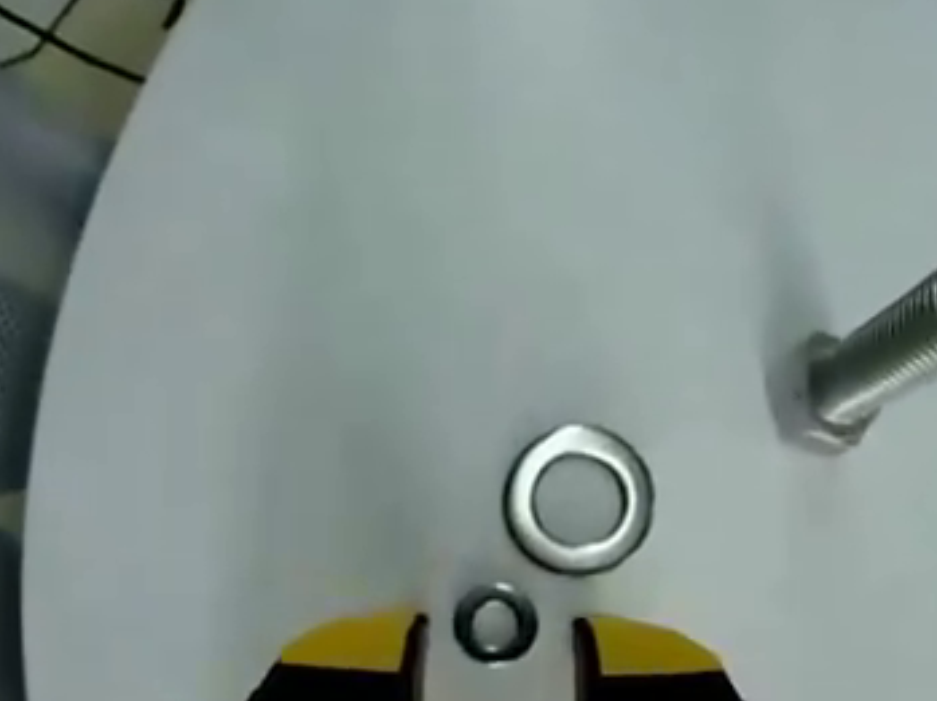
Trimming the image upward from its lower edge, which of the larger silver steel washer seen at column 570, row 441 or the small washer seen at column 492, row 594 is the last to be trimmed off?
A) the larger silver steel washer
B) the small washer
A
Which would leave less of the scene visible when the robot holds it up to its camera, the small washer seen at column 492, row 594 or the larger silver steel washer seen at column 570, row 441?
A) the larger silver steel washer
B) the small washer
A
